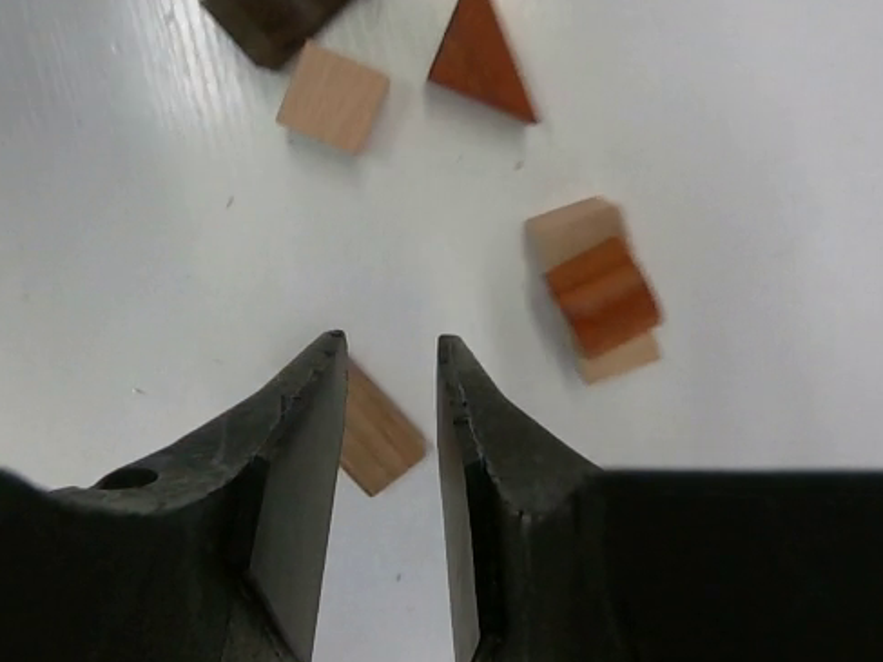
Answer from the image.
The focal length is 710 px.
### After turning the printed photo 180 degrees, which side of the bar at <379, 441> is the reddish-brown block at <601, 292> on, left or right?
Left

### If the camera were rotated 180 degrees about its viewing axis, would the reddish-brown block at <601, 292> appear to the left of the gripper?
Yes

